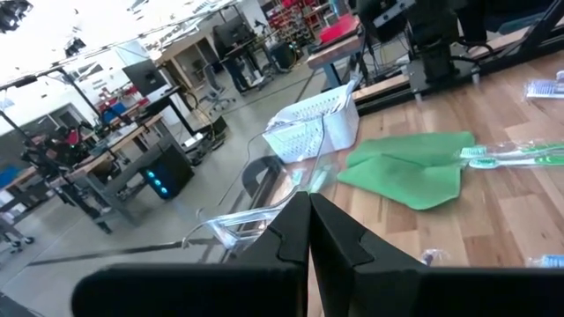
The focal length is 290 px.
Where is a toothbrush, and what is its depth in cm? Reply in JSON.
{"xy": [486, 163], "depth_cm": 36.7}
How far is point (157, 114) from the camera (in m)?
3.65
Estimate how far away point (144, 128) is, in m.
3.41
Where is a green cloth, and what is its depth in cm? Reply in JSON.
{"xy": [406, 166], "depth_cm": 42.5}
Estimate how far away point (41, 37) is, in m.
4.16
